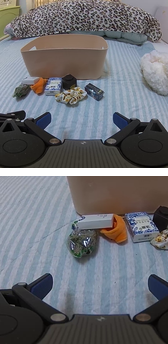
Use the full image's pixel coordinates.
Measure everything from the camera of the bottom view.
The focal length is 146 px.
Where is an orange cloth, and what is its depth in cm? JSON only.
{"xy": [117, 231], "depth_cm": 22.7}
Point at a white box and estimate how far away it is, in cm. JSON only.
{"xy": [96, 221], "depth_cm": 23.3}
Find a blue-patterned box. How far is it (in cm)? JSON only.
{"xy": [141, 229], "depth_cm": 23.8}
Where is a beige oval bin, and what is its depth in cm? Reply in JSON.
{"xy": [130, 185], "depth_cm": 23.6}
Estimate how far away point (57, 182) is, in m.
0.401
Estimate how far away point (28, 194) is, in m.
0.364
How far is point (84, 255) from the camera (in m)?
0.212
